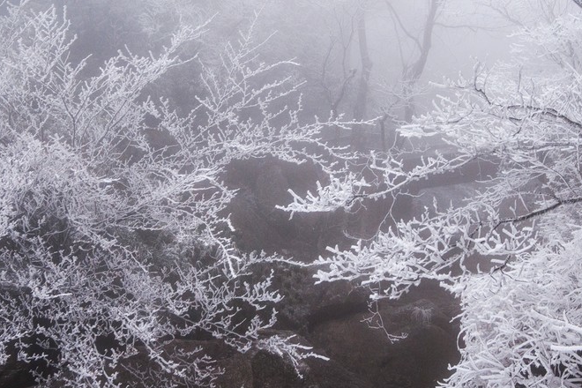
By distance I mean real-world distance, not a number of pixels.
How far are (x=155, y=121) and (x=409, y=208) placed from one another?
20.8 feet

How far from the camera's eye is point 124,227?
7.33m

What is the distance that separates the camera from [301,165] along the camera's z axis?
12.9 metres

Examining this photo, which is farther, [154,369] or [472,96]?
[472,96]

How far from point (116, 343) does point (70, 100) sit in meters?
3.55

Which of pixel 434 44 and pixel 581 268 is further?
pixel 434 44

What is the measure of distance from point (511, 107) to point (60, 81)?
23.4ft

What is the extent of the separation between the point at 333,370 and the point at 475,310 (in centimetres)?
242

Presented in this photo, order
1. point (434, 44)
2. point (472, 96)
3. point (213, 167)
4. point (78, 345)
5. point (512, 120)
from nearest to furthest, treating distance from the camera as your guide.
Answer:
point (512, 120)
point (78, 345)
point (213, 167)
point (472, 96)
point (434, 44)

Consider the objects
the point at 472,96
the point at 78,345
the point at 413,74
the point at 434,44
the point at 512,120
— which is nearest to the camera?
the point at 512,120

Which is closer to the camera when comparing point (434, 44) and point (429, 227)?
point (429, 227)

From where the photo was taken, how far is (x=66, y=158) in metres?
6.61

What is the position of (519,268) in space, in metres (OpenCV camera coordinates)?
(2.30, 0.75, 5.70)

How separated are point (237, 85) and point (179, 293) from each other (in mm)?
3790

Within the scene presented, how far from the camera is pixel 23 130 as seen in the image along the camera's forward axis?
790 centimetres

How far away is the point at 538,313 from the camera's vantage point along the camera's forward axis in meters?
4.74

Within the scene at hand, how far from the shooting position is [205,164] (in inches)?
357

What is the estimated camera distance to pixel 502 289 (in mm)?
5598

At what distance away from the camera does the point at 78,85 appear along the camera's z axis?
9.85 metres

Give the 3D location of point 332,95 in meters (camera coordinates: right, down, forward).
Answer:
(1.32, -3.29, 18.01)

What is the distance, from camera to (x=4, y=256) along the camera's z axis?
649 centimetres

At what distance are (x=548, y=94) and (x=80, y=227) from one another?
5646mm

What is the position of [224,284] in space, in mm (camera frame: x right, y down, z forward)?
(-959, 1260, 7491)
